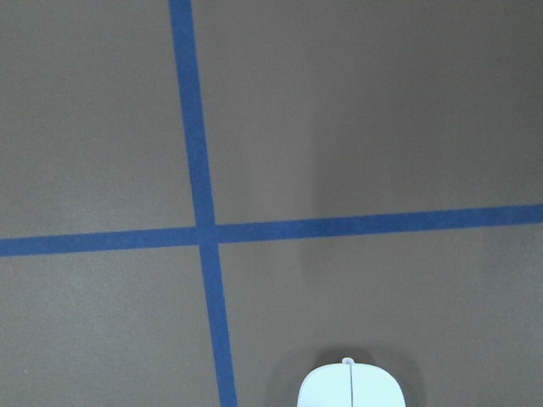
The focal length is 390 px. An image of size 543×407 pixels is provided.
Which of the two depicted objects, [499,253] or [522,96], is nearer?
[522,96]

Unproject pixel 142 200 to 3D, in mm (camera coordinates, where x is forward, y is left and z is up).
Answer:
(203, 66, 2)

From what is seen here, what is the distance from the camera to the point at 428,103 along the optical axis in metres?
0.184

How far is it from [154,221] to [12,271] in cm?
8.7

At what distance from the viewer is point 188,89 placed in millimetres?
187

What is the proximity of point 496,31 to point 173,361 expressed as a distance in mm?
236

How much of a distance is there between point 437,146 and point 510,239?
0.063m

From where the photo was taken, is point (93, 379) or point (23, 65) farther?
point (93, 379)

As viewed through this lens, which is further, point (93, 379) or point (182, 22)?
point (93, 379)

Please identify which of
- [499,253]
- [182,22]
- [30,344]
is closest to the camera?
[182,22]

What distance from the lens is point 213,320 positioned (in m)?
0.220

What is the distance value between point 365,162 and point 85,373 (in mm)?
200

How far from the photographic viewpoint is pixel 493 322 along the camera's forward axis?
21.3cm

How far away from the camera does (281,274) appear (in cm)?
21.1

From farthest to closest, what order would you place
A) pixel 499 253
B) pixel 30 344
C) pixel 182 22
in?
pixel 30 344 → pixel 499 253 → pixel 182 22

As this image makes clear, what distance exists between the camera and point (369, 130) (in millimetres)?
189

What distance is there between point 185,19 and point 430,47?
0.112 metres

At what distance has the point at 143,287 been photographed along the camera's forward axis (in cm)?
21.6

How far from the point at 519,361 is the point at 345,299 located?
0.105 meters

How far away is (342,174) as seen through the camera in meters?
0.195

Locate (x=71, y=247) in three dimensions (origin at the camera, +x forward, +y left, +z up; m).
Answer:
(0.211, 0.107, -0.023)

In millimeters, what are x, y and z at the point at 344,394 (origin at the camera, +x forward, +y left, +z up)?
(206, -38, -100)

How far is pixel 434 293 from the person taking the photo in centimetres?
21.1
